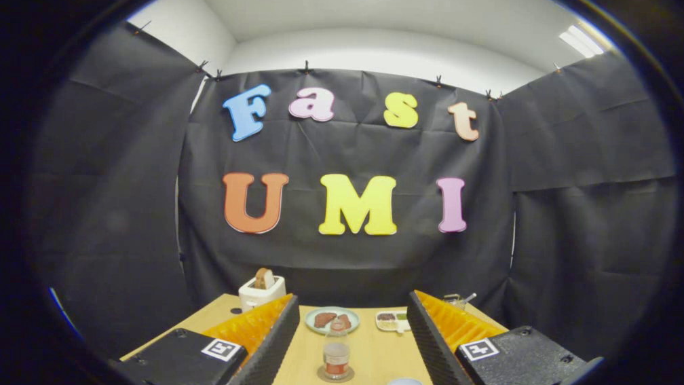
Tell me if the point at [414, 161] is farther away than the point at [253, 58]. True or false?
False.
Distance of the point at [239, 235] from the lens (cm)? Number only.
90.3
Can you tell me which is farther away, the point at [398, 253] or the point at [372, 371]?
point at [398, 253]
